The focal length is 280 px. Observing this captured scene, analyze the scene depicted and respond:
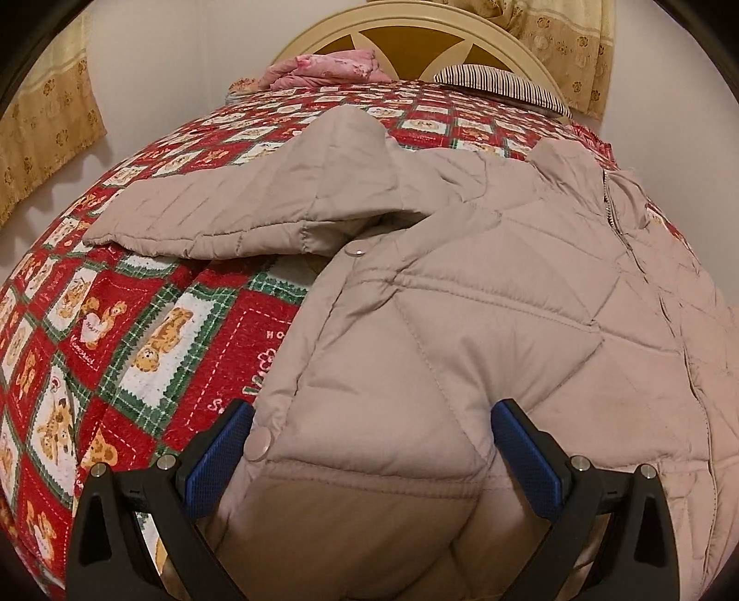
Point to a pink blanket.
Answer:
(324, 69)

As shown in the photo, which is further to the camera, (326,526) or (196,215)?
(196,215)

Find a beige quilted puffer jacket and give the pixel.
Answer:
(462, 285)

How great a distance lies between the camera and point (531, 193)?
21.9 cm

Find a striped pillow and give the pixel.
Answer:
(499,83)

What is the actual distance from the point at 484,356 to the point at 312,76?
121.5 cm

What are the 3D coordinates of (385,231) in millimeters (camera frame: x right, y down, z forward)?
(8, -46, 154)

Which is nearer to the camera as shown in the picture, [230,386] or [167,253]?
[230,386]

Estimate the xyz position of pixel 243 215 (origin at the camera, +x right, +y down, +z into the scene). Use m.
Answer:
(-0.083, -0.066, 0.165)

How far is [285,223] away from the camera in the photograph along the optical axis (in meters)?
0.147

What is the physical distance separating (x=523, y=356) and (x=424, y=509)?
7.4 centimetres

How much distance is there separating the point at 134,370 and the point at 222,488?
9.9 cm

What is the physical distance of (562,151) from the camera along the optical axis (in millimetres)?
249

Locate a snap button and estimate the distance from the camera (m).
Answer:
(258, 444), 0.083 m

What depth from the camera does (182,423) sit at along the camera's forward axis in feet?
0.335

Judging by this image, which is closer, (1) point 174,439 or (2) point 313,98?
(1) point 174,439

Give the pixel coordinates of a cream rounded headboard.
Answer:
[416,27]

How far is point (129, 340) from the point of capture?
12.8 centimetres

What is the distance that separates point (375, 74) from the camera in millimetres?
874

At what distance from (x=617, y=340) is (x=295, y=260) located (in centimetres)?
19.7

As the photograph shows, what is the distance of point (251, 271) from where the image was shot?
16.1 centimetres

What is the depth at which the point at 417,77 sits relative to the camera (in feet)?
3.433
